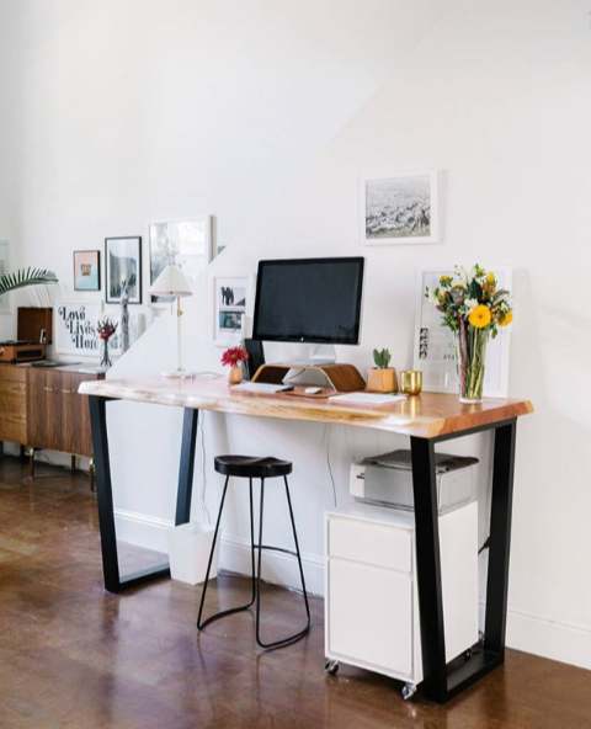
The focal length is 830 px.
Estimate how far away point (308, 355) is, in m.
3.52
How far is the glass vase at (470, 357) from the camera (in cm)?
290.2
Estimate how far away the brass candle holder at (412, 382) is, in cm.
313.1
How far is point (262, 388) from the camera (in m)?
3.29
